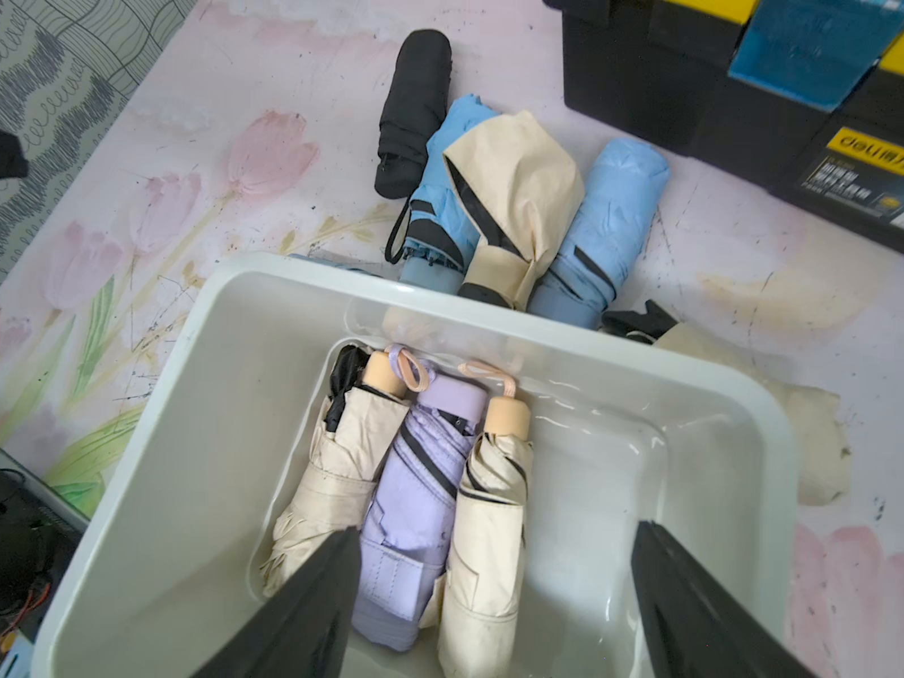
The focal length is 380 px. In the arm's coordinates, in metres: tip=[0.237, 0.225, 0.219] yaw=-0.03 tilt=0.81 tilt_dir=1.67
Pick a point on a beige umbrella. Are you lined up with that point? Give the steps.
Beige umbrella: at (486, 527)
Going straight down, the gripper lands at: (528, 505)
Gap right in the picture ≈ -0.025 m
Gap up in the picture ≈ -0.011 m
Picture right, in the arm's axes = (cos(yaw), sin(yaw)) = (cos(-0.03), sin(-0.03)) = (1.000, -0.030)
Picture up, in the arm's axes = (-sin(yaw), cos(yaw)) = (0.030, 1.000)
Move = gap right * picture right + gap up * picture up = -0.025 * (1.000, -0.030) + (-0.011) * (0.030, 1.000) = (-0.025, -0.010) m
Goal = tip + move = (0.237, 0.225) + (-0.025, -0.010) = (0.212, 0.215) m
Length of the move = sqrt((-0.025)^2 + (-0.010)^2) = 0.027 m
Lined up (within 0.02 m)? 0.027 >= 0.02, so no
